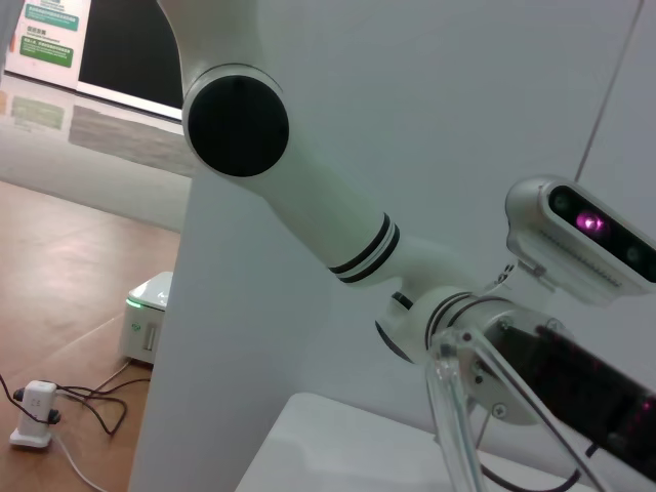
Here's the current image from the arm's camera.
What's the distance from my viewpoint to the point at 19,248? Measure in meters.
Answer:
Close to 2.488 meters.
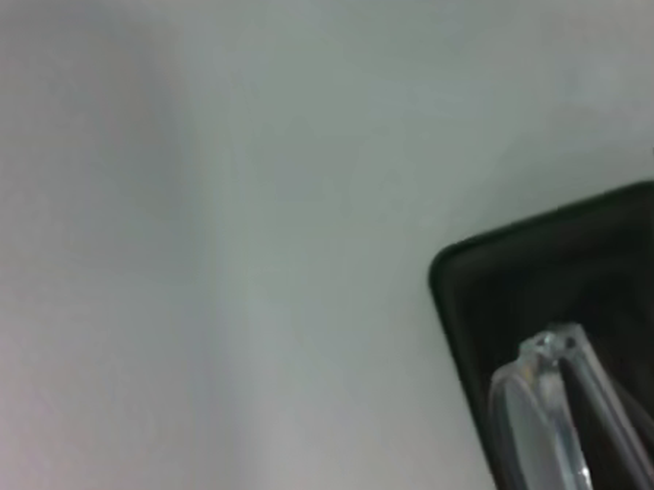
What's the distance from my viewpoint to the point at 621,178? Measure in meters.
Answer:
Close to 0.236 meters.
